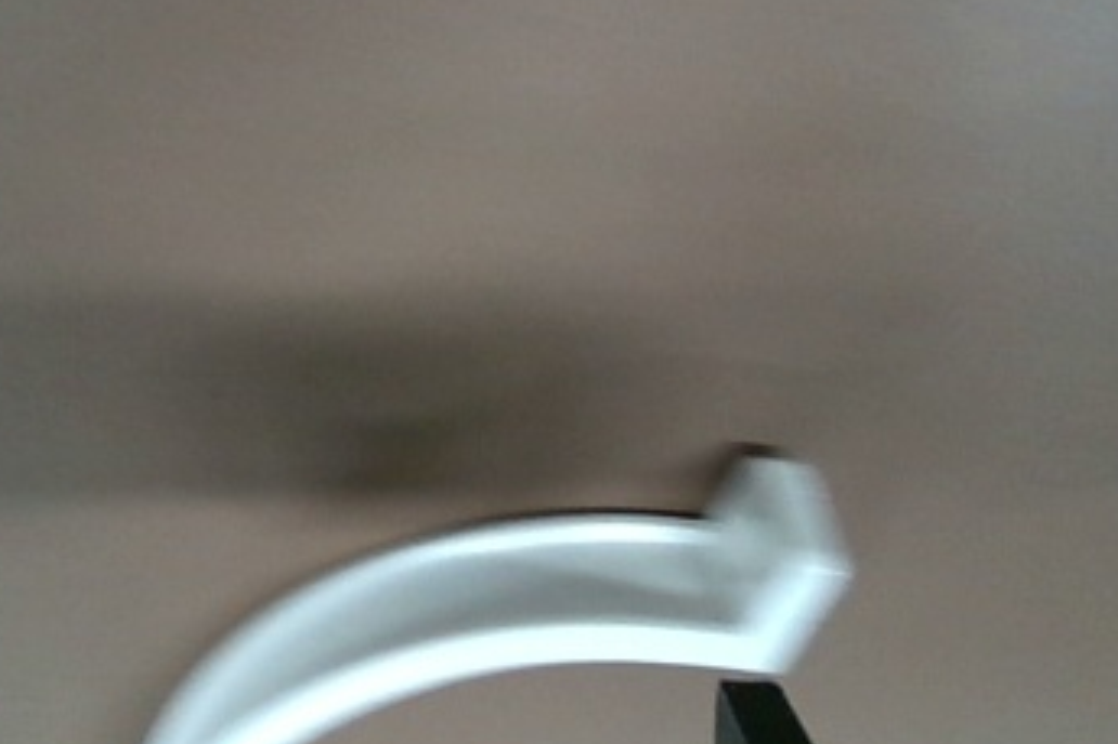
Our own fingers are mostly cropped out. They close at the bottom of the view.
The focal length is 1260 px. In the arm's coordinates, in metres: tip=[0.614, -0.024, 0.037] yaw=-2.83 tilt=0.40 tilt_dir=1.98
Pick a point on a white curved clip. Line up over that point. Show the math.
White curved clip: at (726, 592)
Going straight down, the gripper lands at: (352, 485)
Offset right in the picture ≈ 0.059 m
Offset up in the picture ≈ -0.012 m
Picture right, in the arm's axes = (cos(yaw), sin(yaw)) = (cos(-2.83), sin(-2.83)) = (-0.952, -0.307)
Picture up, in the arm's axes = (-sin(yaw), cos(yaw)) = (0.307, -0.952)
Move = offset right × picture right + offset up × picture up = 0.059 × (-0.952, -0.307) + (-0.012) × (0.307, -0.952) = (-0.060, -0.007) m
Target = tip + move = (0.614, -0.024) + (-0.060, -0.007) = (0.554, -0.031) m
Length of the move = √((-0.060)² + (-0.007)²) = 0.060 m
Lined up already (within 0.02 m)? 0.060 ≥ 0.02, so no
